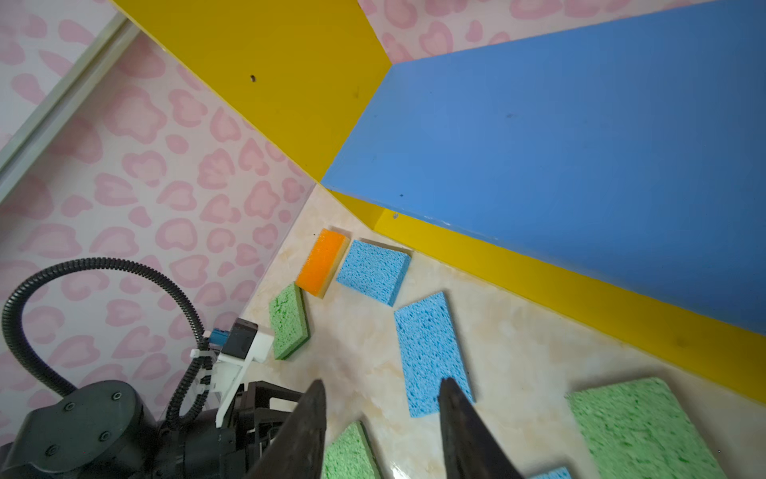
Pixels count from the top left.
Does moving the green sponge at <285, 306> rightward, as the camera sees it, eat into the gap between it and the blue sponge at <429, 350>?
yes
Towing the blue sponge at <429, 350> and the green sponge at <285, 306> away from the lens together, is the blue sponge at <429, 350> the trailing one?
yes
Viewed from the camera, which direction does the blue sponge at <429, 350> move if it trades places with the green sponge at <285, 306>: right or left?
left
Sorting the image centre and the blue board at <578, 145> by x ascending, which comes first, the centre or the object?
the centre
